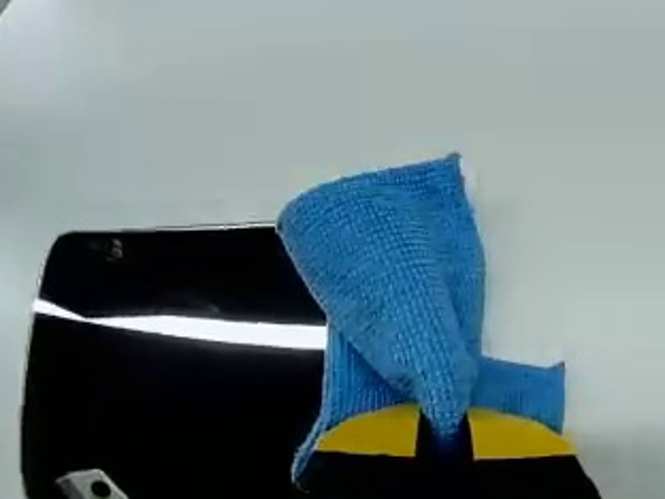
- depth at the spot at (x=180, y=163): 21.6 cm.
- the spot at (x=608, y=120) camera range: 14.6 cm.
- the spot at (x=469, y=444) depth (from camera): 8.9 cm.
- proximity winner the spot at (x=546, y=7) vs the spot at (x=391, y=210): The spot at (x=391, y=210).
